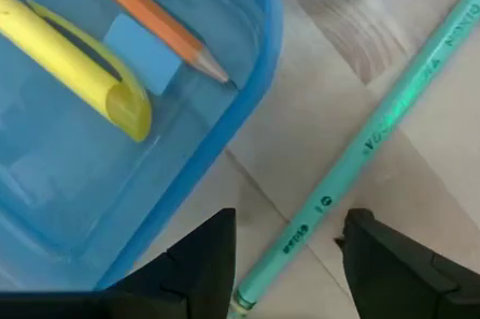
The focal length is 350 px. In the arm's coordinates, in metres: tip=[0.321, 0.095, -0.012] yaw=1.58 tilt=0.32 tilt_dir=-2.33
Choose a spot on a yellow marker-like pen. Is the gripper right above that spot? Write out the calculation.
Yellow marker-like pen: pixel (38, 43)
Going straight down, the gripper lands at: (290, 223)
Error right in the image ≈ -0.069 m
Error up in the image ≈ 0.053 m
Image right, in the arm's axes = (cos(yaw), sin(yaw)) = (cos(1.58), sin(1.58)) = (-0.009, 1.000)
Image up, in the arm's axes = (-sin(yaw), cos(yaw)) = (-1.000, -0.009)
Move = error right × image right + error up × image up = -0.069 × (-0.009, 1.000) + 0.053 × (-1.000, -0.009) = (-0.052, -0.069) m
New position = tip + move = (0.321, 0.095) + (-0.052, -0.069) = (0.269, 0.026) m
Length of the move = √((-0.052)² + (-0.069)²) = 0.086 m
Lined up (within 0.02 m)? 0.086 ≥ 0.02, so no
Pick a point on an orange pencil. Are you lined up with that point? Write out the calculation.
Orange pencil: pixel (156, 25)
Going straight down, the gripper lands at: (290, 223)
Error right in the image ≈ -0.037 m
Error up in the image ≈ 0.058 m
Image right, in the arm's axes = (cos(yaw), sin(yaw)) = (cos(1.58), sin(1.58)) = (-0.009, 1.000)
Image up, in the arm's axes = (-sin(yaw), cos(yaw)) = (-1.000, -0.009)
Move = error right × image right + error up × image up = -0.037 × (-0.009, 1.000) + 0.058 × (-1.000, -0.009) = (-0.058, -0.038) m
New position = tip + move = (0.321, 0.095) + (-0.058, -0.038) = (0.263, 0.057) m
Length of the move = √((-0.058)² + (-0.038)²) = 0.069 m
Lined up (within 0.02 m)? 0.069 ≥ 0.02, so no
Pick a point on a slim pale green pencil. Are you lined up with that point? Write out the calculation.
Slim pale green pencil: pixel (372, 135)
Going straight down, the gripper lands at: (290, 223)
Error right in the image ≈ 0.023 m
Error up in the image ≈ 0.028 m
Image right, in the arm's axes = (cos(yaw), sin(yaw)) = (cos(1.58), sin(1.58)) = (-0.009, 1.000)
Image up, in the arm's axes = (-sin(yaw), cos(yaw)) = (-1.000, -0.009)
Move = error right × image right + error up × image up = 0.023 × (-0.009, 1.000) + 0.028 × (-1.000, -0.009) = (-0.028, 0.023) m
New position = tip + move = (0.321, 0.095) + (-0.028, 0.023) = (0.293, 0.118) m
Length of the move = √((-0.028)² + 0.023²) = 0.036 m
Lined up (within 0.02 m)? 0.036 ≥ 0.02, so no
